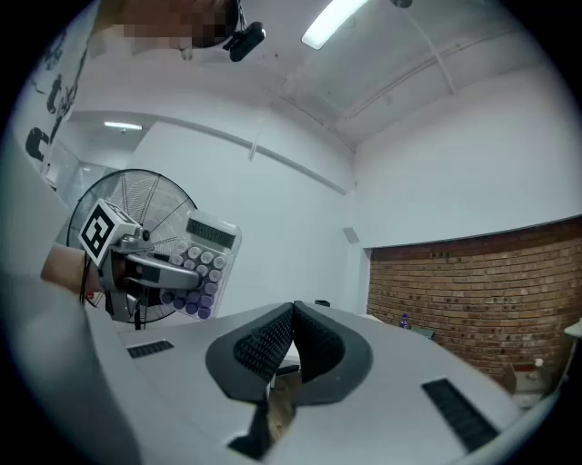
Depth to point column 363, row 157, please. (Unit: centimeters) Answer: It's about 205 centimeters away.
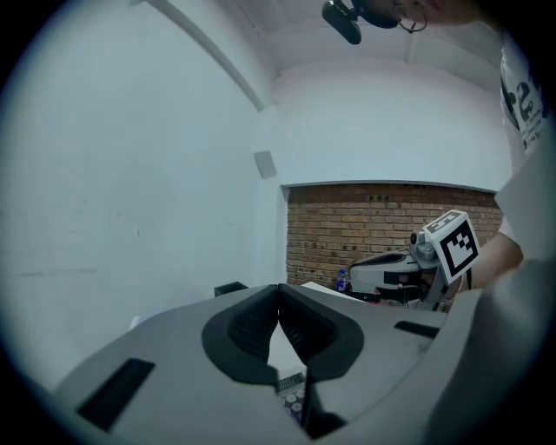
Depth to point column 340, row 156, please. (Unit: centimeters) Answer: It's about 104 centimeters away.
